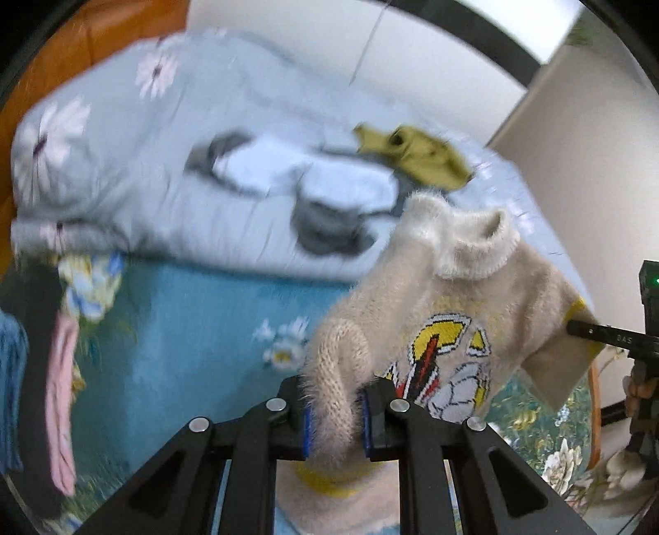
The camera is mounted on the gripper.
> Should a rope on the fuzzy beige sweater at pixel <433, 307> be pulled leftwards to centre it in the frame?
Yes.
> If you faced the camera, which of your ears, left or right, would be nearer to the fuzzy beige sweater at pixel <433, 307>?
Left.
